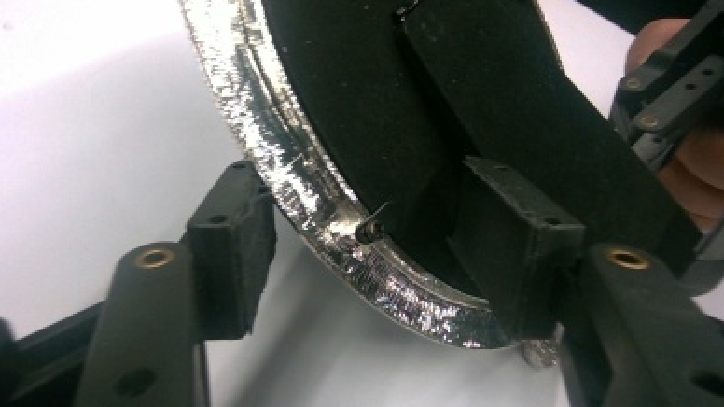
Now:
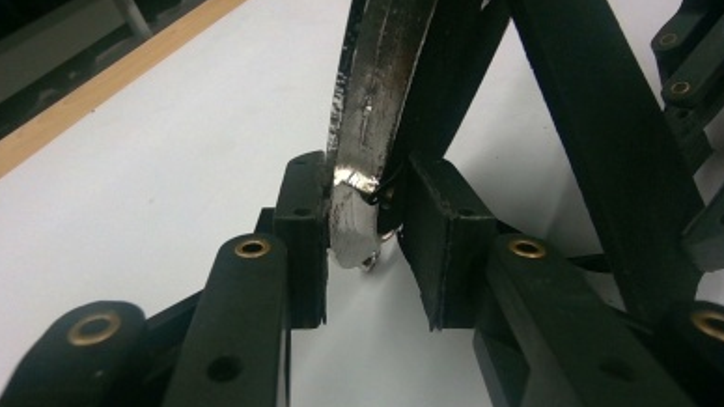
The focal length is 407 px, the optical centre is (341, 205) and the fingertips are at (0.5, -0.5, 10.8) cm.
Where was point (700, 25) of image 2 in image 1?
[662, 78]
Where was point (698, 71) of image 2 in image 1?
[667, 110]
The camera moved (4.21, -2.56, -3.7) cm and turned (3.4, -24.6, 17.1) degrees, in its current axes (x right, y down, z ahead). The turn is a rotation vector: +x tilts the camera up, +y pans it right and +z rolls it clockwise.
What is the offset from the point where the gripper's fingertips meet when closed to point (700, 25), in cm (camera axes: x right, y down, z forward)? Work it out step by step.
Match in image 1: (662, 78)
Lens distortion: small
With the camera's turn undone = (662, 78) rotated by (-3.4, 24.6, -17.1) degrees = (999, -143)
Parallax in x = 999 - 700 = 299 px
Pixels from centre = 999 - 341 = 658 px
Depth = (focal length · move right - pixels from centre · move ahead) / parallax = (407 · 4.21 - 658 · (-3.7)) / 299 = (1713.47 - (-2434.6)) / 299 = 4148.07 / 299 = 13.9 cm
Right of the camera ≈ 12.4 cm
Down from the camera ≈ -6.2 cm
Offset = (right, down, depth) - fingertips = (12.4, -6.2, 13.9) - (0.5, -0.5, 10.8) = (11.9, -5.7, 3.1) cm
If I closed now, would that point be between the fingertips? no
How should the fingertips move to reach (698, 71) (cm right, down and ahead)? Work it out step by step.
Match in image 1: (667, 110)
Lens distortion: small
With the camera's turn undone = (667, 110) rotated by (-3.4, 24.6, -17.1) degrees = (1035, -104)
Parallax in x = 1035 - 698 = 337 px
Pixels from centre = 1035 - 341 = 694 px
Depth = (focal length · move right - pixels from centre · move ahead) / parallax = (407 · 4.21 - 694 · (-3.7)) / 337 = (1713.47 - (-2567.8)) / 337 = 4281.27 / 337 = 12.7 cm
Right of the camera ≈ 11.3 cm
Down from the camera ≈ -4.2 cm
Offset = (right, down, depth) - fingertips = (11.3, -4.2, 12.7) - (0.5, -0.5, 10.8) = (10.8, -3.7, 1.9) cm
If I closed now, would that point be between the fingertips? no
